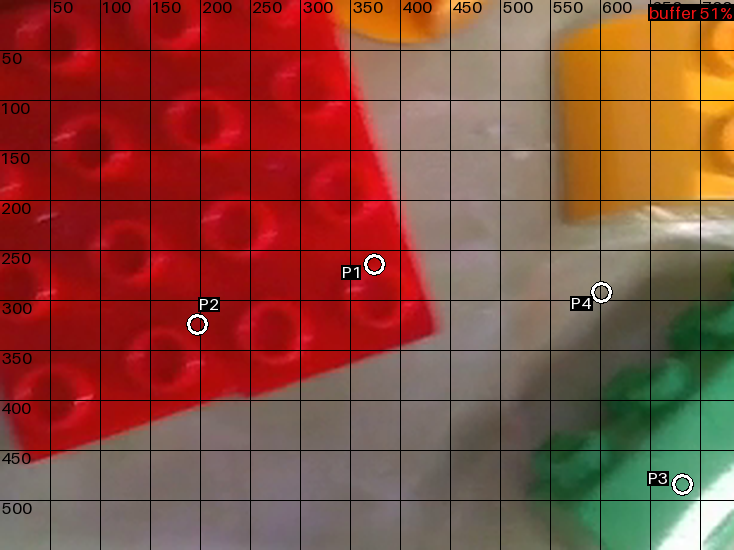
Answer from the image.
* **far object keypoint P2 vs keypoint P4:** keypoint P4
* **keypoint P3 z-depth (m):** 0.13
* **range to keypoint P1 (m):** 0.14
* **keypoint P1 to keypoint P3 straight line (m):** 0.05
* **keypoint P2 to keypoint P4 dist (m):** 0.07
